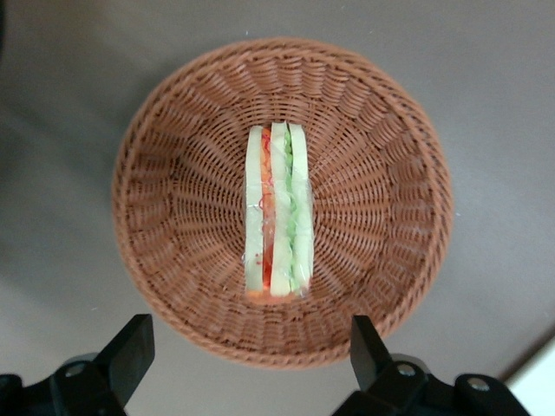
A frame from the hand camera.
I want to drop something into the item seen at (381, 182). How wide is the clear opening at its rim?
0.27m
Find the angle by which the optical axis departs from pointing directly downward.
13 degrees
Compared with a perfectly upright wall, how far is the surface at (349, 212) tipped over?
82 degrees
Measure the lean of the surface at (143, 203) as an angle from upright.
32 degrees
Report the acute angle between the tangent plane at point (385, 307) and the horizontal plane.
68 degrees
